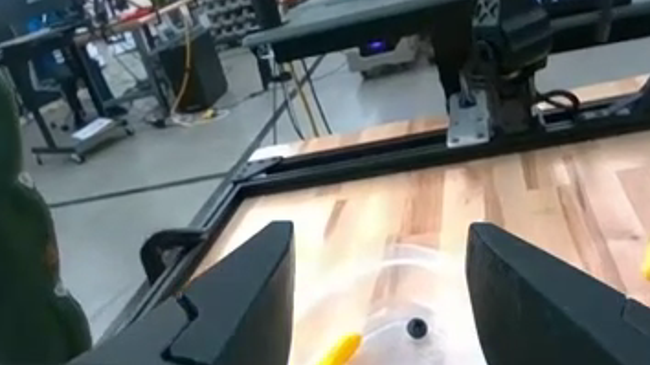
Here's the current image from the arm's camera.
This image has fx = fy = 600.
* **hand lateral shift for the small dark berry located at (415, 331) (mm; positive means left):** -55
* **TCP approach distance the small dark berry located at (415, 331) (mm):** 277
* **Wrist image vertical direction from the tool axis for the small dark berry located at (415, 331):** down
